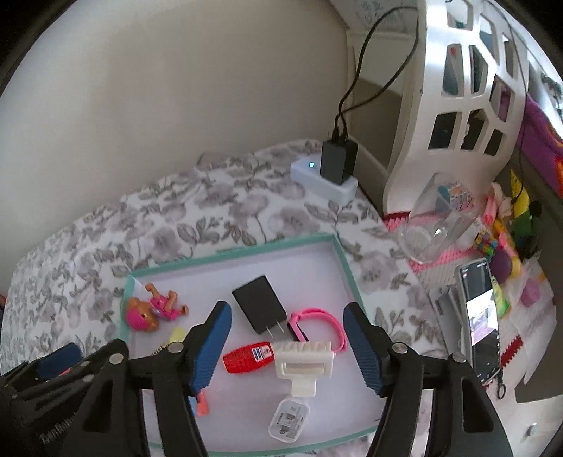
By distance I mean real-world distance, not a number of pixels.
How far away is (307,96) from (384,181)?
26.3 centimetres

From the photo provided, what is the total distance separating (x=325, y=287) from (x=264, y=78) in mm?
428

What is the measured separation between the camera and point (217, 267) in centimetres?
27.3

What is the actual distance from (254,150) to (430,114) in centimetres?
39.5

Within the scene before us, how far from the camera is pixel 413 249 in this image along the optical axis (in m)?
0.277

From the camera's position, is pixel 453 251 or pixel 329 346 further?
pixel 453 251

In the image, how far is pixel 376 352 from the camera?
7.0 cm

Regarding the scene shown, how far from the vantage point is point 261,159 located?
42.9 centimetres

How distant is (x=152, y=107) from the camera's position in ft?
1.057

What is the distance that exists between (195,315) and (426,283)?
0.311 m

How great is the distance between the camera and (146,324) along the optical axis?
0.700 feet

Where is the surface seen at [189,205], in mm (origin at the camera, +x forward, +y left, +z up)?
(362, 174, 77)

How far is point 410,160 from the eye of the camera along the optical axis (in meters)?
0.249

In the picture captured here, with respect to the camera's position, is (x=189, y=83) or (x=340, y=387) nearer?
(x=340, y=387)

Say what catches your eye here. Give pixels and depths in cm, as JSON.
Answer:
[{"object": "white plastic comb clip", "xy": [303, 364], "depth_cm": 17.7}]

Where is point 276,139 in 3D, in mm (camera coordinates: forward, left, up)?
(478, 23, 261)

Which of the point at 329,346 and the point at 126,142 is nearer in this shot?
the point at 329,346

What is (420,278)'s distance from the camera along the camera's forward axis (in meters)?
0.261
